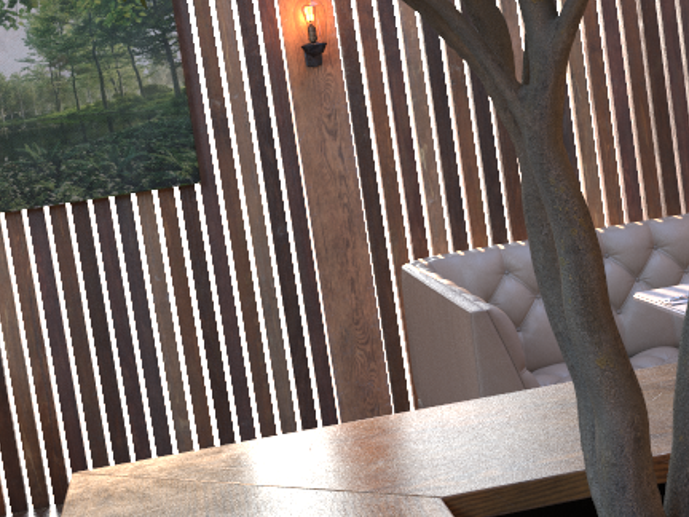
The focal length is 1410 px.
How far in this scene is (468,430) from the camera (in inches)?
106

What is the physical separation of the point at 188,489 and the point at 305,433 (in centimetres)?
35

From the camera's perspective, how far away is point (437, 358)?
18.3 feet

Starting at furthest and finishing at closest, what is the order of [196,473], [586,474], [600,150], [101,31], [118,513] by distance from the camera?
[600,150] > [101,31] > [196,473] > [118,513] > [586,474]

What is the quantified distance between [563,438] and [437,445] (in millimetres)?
238

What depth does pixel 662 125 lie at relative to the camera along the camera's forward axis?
666 cm

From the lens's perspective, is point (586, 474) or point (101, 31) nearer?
point (586, 474)

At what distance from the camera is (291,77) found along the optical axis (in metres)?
6.42

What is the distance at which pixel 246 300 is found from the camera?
650 centimetres

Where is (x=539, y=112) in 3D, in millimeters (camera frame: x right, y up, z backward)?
(260, 194, -1858)

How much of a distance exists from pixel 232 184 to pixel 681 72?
2.20 metres

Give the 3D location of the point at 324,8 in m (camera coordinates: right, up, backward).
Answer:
(-0.09, 1.11, -6.28)

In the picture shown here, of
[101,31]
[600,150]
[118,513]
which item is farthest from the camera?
[600,150]

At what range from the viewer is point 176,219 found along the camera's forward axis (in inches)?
253

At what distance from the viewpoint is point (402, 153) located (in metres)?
6.52

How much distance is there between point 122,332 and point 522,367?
223 cm

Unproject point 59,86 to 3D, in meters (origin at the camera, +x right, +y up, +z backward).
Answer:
(-1.24, 0.75, -6.24)

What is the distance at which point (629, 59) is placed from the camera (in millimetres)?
6610

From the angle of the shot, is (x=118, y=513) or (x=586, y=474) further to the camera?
(x=118, y=513)

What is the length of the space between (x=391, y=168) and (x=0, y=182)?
1740 millimetres

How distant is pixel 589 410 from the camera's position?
2087mm

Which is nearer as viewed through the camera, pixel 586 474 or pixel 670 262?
pixel 586 474

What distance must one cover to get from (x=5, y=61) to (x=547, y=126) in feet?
15.5
